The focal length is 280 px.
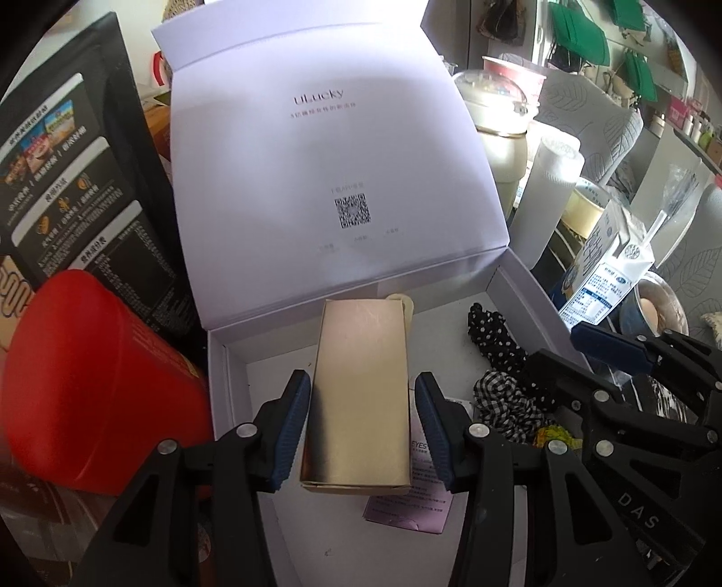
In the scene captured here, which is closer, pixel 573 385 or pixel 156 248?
pixel 573 385

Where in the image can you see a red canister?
[99, 384]

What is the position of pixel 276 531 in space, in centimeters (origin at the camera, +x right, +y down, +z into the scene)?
(-5.3, 14.4, 12.7)

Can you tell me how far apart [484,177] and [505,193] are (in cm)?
6.1

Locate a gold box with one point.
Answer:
[361,384]

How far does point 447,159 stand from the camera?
166 millimetres

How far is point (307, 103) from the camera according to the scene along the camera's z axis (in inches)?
5.84

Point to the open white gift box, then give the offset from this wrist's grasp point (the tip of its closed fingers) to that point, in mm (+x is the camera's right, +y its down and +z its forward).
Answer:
[225, 375], offset (-85, 9, 27)

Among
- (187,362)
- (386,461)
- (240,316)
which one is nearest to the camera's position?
(386,461)

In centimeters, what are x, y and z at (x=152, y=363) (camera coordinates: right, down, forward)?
(-9.2, 2.6, 9.6)

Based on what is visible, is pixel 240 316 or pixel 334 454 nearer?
pixel 334 454

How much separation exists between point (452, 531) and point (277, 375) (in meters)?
0.168

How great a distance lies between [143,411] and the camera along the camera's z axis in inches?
3.22

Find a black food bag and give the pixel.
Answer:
[67, 180]

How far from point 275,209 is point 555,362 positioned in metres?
0.172

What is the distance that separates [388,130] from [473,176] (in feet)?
0.222

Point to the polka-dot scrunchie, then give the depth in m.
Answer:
[494, 339], 0.178 m

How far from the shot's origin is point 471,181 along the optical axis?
17.0 centimetres

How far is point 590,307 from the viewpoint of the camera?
156 millimetres

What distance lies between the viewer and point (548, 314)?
0.159 metres

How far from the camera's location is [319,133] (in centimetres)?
15.2

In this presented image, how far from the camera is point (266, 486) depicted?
6.2 centimetres
